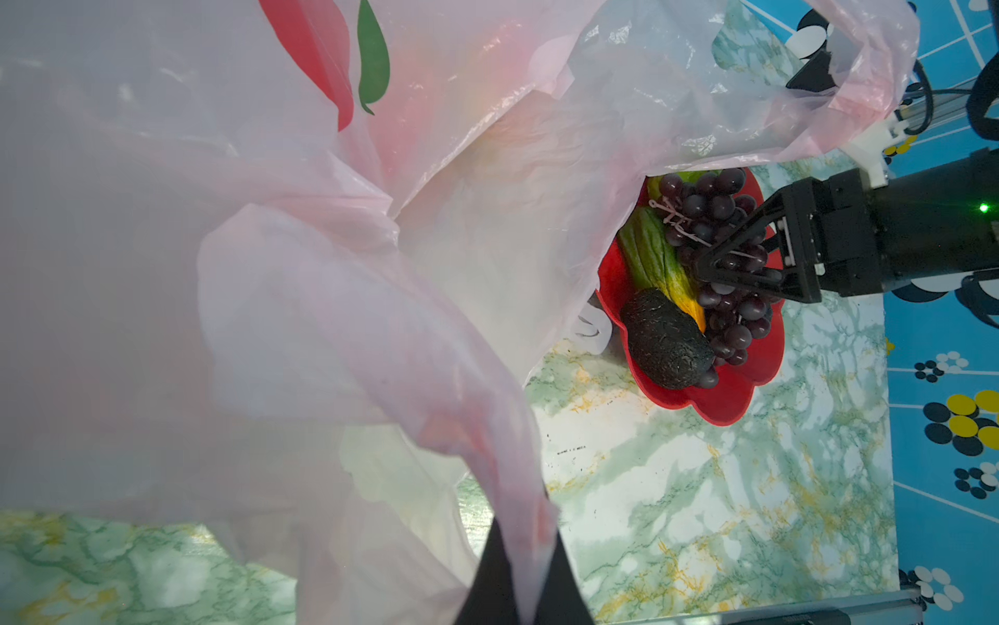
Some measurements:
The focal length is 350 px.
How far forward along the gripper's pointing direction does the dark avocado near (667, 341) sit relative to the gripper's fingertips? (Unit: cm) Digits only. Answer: 16.0
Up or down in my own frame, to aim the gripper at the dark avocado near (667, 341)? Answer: down
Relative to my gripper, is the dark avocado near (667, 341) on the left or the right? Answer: right
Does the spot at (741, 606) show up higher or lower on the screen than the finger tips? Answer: lower
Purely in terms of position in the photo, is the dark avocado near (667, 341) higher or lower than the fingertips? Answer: higher
